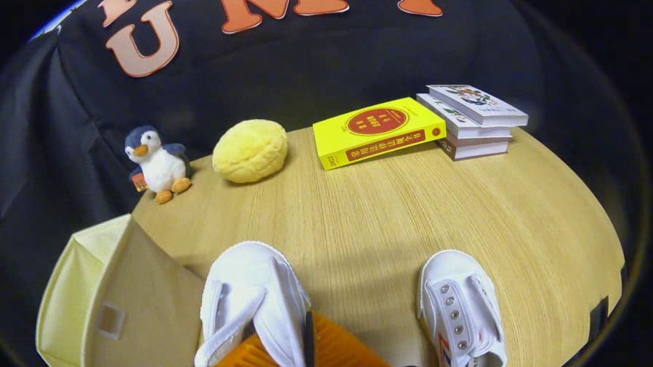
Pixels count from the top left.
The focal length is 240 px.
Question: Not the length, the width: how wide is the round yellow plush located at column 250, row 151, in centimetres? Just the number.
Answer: 15.1

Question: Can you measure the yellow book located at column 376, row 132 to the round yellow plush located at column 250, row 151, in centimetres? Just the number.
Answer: 25.0

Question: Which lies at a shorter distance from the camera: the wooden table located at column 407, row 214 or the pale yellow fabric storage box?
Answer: pale yellow fabric storage box

